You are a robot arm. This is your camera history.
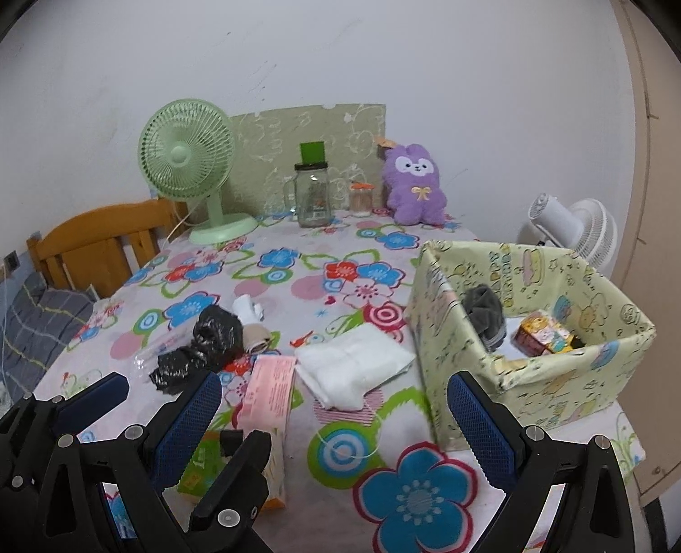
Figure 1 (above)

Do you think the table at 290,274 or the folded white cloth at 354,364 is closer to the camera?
the folded white cloth
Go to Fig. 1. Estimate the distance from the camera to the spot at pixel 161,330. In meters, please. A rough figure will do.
0.30 meters
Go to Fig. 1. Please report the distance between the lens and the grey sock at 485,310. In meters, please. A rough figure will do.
0.21 meters
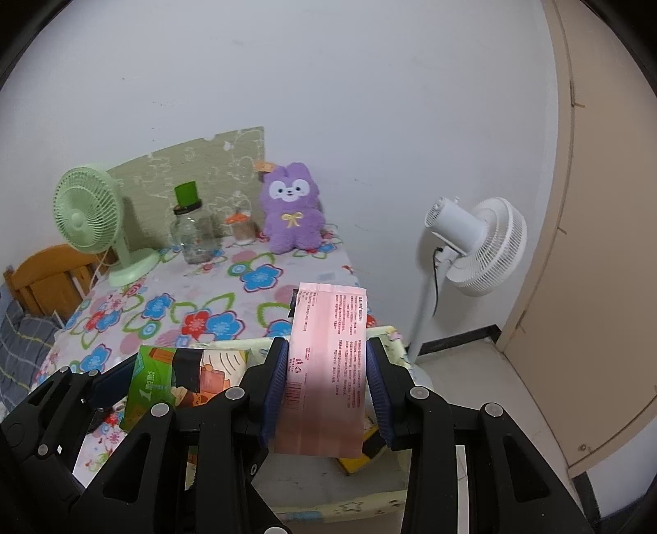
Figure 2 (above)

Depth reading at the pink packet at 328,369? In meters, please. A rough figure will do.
0.11 meters
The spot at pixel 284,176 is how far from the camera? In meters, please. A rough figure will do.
0.55 meters
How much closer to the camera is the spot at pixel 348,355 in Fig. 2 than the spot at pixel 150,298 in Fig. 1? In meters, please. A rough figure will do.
0.26 meters
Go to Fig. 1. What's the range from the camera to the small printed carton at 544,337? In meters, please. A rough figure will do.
0.21 meters
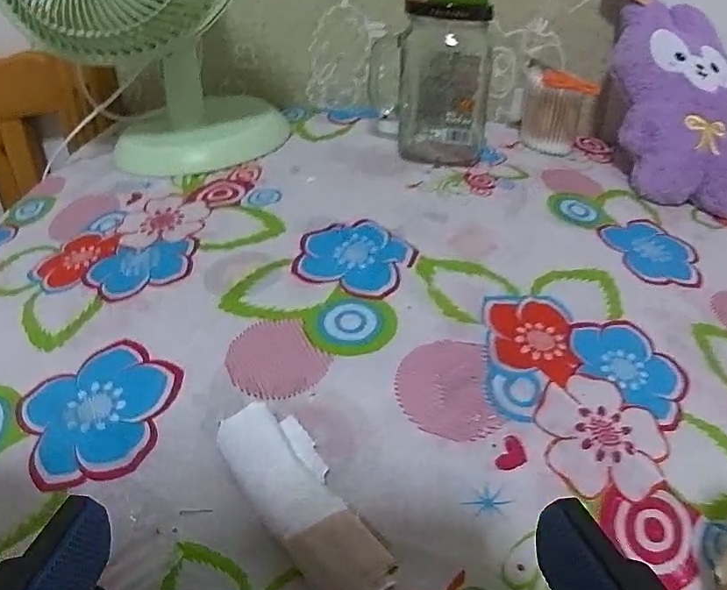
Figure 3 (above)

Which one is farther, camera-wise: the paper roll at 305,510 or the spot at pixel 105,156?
the spot at pixel 105,156
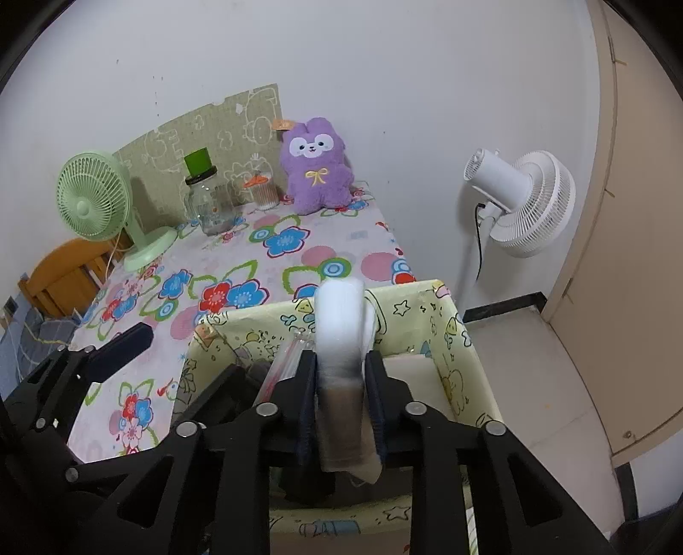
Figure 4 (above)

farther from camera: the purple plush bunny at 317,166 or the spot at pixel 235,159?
the spot at pixel 235,159
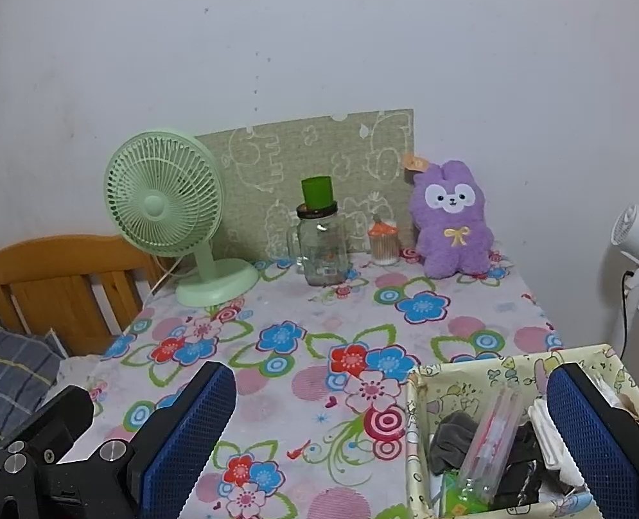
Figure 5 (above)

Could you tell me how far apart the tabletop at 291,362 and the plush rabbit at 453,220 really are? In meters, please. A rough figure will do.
0.36 meters
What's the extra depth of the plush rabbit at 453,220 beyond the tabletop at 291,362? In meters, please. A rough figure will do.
0.13 meters
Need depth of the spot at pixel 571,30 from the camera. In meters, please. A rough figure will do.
0.57 meters
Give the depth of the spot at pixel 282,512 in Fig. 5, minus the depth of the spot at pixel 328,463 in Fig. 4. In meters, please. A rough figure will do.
0.20 meters
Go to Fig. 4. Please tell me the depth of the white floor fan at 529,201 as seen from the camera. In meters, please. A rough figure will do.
0.44 meters
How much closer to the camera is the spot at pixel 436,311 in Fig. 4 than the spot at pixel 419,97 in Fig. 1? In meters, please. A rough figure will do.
0.40 meters
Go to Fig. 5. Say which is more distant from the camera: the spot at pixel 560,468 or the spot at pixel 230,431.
the spot at pixel 230,431
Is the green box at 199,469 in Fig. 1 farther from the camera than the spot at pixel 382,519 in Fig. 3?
no
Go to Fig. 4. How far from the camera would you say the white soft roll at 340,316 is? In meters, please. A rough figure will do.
0.13 meters
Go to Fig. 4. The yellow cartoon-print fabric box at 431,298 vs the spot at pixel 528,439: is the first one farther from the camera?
no
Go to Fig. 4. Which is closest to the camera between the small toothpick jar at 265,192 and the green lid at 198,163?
the green lid
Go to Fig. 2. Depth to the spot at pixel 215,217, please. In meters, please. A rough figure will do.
0.63 meters
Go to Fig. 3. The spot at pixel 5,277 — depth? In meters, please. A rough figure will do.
0.32 meters
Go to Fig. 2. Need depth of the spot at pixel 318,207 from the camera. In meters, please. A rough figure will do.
0.66 meters
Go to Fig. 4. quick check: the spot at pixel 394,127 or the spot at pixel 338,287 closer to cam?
the spot at pixel 338,287
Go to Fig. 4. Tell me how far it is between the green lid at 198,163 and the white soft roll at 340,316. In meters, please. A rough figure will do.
0.48 meters
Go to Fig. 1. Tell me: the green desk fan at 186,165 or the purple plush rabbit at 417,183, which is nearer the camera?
the green desk fan
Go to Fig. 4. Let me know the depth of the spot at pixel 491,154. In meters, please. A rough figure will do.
0.45 meters
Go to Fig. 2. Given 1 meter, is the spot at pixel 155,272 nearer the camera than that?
yes
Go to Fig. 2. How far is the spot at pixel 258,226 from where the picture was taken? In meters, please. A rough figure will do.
0.66 meters
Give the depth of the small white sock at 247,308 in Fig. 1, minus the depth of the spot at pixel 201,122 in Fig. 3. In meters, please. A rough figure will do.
-0.16 meters
